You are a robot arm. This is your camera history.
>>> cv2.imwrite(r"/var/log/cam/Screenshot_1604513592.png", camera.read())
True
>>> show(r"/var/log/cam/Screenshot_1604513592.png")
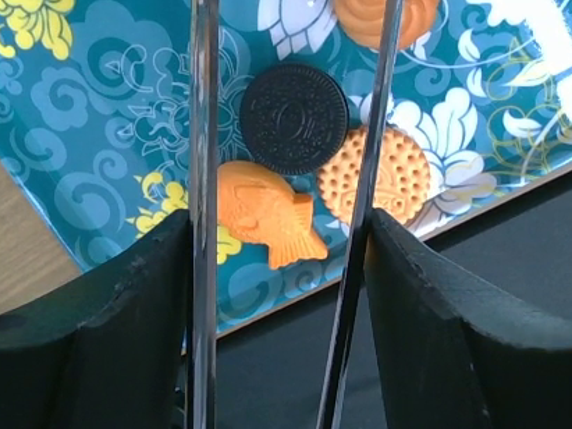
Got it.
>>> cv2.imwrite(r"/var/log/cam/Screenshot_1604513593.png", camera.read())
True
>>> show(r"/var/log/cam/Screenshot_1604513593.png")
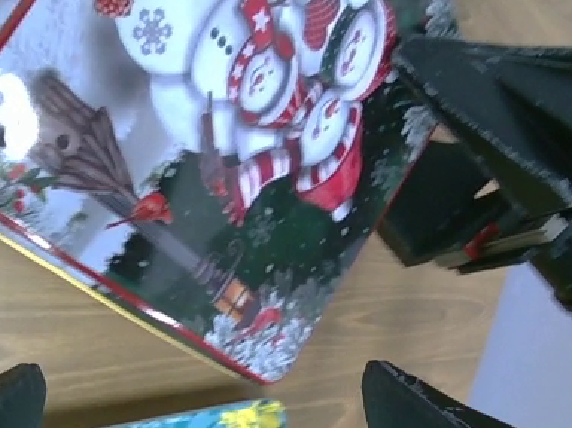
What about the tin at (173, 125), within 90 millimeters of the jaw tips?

Yes.

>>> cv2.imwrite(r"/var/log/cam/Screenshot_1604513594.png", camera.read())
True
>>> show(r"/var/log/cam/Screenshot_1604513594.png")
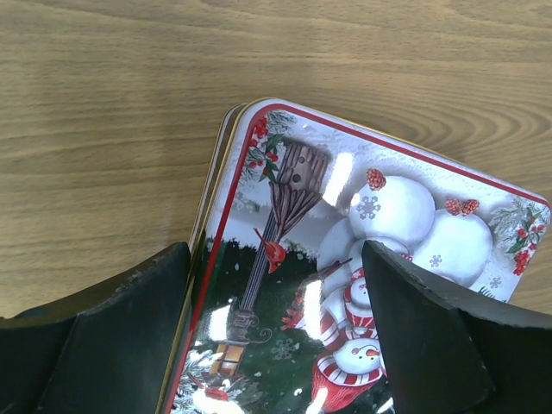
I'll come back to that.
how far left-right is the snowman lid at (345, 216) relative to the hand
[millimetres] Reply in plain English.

Approximately 30 millimeters to the right.

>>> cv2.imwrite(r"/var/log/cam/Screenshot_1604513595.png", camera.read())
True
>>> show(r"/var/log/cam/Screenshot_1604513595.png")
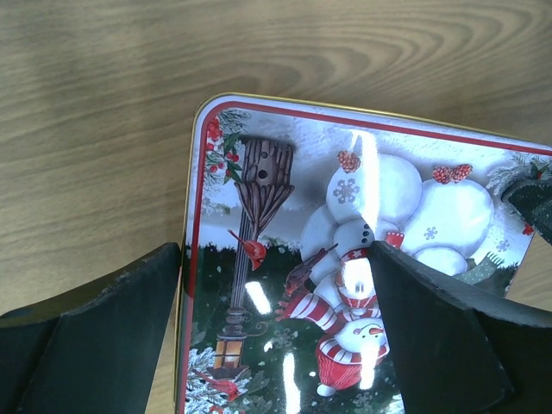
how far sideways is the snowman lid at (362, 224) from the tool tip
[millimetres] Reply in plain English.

Just about 38 millimeters to the right.

